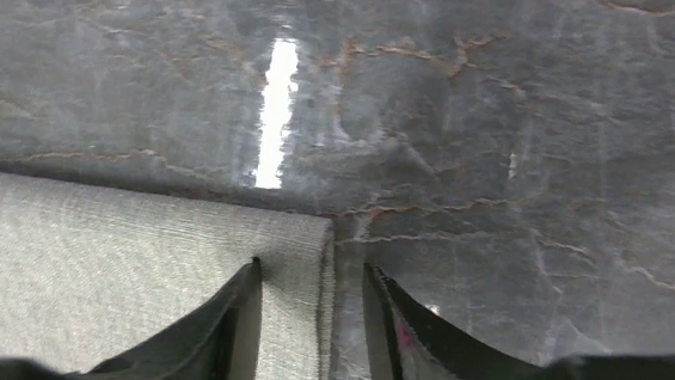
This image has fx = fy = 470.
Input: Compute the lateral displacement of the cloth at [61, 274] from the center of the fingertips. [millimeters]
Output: left by 101
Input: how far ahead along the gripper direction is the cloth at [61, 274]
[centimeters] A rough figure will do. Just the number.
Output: 2
